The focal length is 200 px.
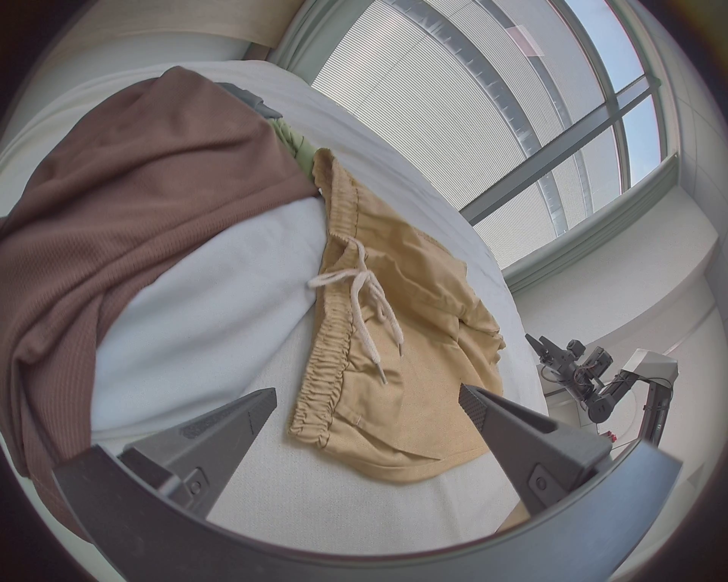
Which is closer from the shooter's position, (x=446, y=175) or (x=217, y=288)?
(x=217, y=288)

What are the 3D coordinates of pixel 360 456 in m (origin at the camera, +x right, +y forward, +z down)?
(-0.003, 0.123, 0.126)

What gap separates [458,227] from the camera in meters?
0.821

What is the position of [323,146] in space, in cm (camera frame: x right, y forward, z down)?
(-8.2, 33.8, -29.6)

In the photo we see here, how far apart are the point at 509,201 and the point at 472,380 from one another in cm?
147.9

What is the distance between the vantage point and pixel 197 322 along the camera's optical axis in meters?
0.090

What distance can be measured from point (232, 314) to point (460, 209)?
1651 mm

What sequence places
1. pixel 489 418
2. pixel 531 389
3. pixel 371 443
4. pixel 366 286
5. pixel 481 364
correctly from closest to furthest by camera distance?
1. pixel 489 418
2. pixel 371 443
3. pixel 366 286
4. pixel 481 364
5. pixel 531 389

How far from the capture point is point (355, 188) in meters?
0.202

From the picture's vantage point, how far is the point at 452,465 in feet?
0.599

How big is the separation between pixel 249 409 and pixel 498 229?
1.794 metres

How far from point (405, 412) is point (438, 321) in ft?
0.402

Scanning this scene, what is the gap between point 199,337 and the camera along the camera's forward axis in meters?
0.089

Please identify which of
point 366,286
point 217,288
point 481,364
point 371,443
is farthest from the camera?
point 481,364

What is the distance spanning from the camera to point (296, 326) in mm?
160

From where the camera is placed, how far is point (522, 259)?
1490 mm

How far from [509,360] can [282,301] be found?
620 millimetres

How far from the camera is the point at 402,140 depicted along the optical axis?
3.255 feet

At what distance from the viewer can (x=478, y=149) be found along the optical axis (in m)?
0.989

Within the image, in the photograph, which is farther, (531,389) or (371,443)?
(531,389)

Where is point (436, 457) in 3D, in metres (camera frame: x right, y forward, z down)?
(0.083, 0.174, 0.189)

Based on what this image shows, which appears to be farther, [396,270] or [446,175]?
[446,175]

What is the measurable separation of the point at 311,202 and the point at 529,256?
2003 mm
